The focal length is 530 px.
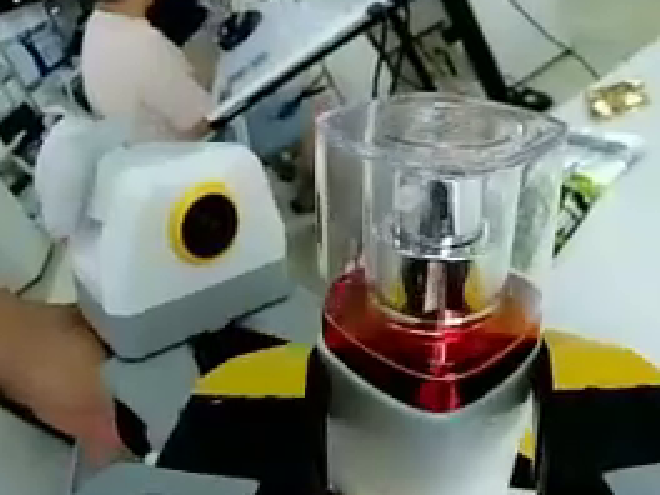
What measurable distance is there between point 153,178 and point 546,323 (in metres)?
0.280

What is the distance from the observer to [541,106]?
1761 mm

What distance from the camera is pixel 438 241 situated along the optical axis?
8.4 centimetres

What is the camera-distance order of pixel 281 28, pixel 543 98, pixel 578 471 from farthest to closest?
pixel 543 98
pixel 281 28
pixel 578 471

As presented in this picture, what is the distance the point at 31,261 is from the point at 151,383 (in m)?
3.660

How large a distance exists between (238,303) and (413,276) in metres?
0.114

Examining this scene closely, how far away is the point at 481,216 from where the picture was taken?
8.2cm

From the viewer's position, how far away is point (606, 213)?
0.373 m

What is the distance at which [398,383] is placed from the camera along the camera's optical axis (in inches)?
3.74

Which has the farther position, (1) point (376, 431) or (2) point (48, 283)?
(2) point (48, 283)

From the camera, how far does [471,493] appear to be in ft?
0.349

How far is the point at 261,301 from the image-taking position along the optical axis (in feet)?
0.653

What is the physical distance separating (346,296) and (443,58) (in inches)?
85.75

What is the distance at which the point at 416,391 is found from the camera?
0.309 feet

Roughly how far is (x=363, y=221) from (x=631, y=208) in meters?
0.352

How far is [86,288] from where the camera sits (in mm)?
175

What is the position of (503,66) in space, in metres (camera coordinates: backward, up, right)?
(-1.919, 0.708, 0.683)

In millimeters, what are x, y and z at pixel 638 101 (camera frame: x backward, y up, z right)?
(-435, 132, 298)

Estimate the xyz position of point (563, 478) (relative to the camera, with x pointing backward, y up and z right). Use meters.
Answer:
(-0.067, -0.036, 0.031)

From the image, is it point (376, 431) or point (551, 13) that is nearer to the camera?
point (376, 431)

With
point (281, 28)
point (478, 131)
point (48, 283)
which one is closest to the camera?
point (478, 131)

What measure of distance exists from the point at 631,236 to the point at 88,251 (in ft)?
1.137

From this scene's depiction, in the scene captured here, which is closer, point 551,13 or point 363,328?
point 363,328
